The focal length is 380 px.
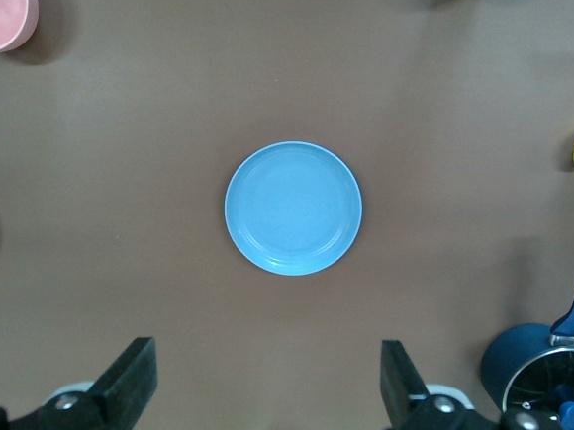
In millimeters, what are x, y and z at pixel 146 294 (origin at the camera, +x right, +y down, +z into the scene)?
(-224, 127, 620)

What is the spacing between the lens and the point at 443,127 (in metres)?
0.553

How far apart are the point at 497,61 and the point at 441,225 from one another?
0.818 feet

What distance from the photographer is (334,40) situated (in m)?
0.530

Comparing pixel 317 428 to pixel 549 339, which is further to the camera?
pixel 317 428

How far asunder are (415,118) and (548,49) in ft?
0.684

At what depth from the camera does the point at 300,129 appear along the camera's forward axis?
0.558 meters

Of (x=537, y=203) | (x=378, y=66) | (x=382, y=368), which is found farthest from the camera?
(x=537, y=203)

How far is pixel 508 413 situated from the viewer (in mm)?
97

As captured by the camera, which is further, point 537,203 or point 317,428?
point 317,428

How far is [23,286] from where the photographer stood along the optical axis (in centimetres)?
62.2

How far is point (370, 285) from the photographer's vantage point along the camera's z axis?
0.609 meters

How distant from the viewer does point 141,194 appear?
585 millimetres

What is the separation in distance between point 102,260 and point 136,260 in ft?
0.176

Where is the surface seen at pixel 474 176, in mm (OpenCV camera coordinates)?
(283, -58, 567)

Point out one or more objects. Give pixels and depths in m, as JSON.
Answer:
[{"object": "blue plate", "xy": [293, 209], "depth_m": 0.578}]

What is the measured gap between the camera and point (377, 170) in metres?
0.569

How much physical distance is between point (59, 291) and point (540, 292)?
777mm
